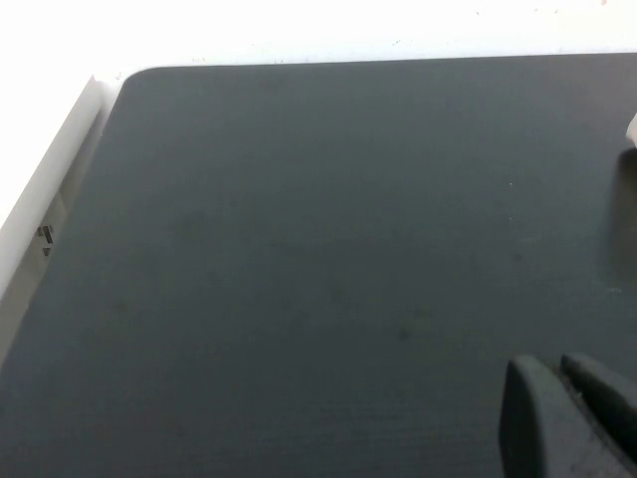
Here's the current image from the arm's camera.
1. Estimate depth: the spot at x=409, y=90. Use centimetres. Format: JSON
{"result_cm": 51.1}
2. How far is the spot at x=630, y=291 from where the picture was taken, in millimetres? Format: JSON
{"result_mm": 336}
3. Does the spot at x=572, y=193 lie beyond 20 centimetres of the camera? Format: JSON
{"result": true}
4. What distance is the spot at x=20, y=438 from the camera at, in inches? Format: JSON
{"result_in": 10.5}
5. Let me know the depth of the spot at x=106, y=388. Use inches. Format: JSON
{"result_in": 11.2}
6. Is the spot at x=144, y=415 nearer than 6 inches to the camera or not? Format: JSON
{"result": false}
